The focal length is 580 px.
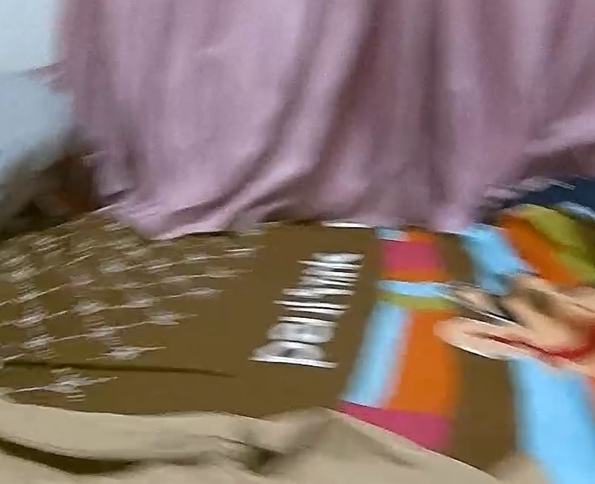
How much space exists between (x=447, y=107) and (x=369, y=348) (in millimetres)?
890

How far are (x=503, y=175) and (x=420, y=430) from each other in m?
1.005

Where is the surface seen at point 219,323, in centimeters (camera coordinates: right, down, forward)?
(-8.8, 9.1, 64.5)

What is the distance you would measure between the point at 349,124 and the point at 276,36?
0.864 ft

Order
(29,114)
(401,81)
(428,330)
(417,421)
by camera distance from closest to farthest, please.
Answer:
(417,421), (428,330), (29,114), (401,81)

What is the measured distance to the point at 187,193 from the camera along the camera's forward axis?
112.1 centimetres

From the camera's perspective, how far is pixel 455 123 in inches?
51.68

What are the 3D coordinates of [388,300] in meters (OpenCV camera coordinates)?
(0.116, 0.073, 0.731)

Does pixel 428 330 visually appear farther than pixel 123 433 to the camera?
Yes

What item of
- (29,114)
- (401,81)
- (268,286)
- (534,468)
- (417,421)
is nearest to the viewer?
(534,468)

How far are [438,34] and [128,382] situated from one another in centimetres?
111.2

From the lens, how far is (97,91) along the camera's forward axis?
1397 millimetres

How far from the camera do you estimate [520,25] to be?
1.246 metres

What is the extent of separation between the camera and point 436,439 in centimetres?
41.5

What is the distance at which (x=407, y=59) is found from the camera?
1258 mm

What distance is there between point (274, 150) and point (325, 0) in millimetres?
366

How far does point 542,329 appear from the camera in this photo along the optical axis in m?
0.644

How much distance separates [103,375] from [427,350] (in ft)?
1.074

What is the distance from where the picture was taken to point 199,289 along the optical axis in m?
0.758

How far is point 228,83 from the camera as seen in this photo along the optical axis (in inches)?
45.76

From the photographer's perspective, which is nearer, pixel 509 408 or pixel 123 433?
pixel 123 433

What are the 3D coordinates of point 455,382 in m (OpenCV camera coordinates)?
(0.147, 0.126, 0.512)

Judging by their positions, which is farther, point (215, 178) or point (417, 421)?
point (215, 178)
